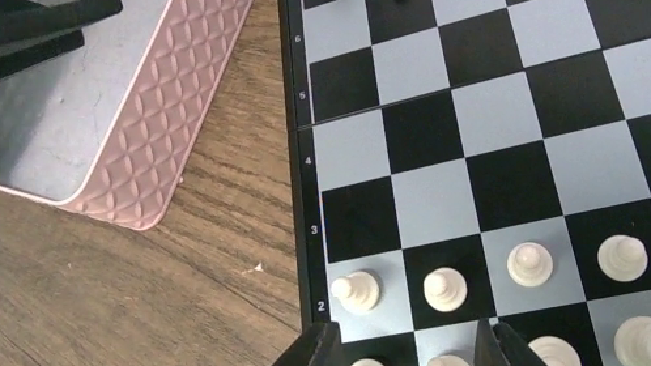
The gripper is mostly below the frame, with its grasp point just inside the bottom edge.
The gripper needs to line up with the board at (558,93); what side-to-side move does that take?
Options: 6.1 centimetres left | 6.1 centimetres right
6.1 centimetres right
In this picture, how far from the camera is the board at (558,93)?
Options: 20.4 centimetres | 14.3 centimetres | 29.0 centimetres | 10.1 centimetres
20.4 centimetres
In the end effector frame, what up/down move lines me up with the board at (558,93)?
1.3 centimetres up
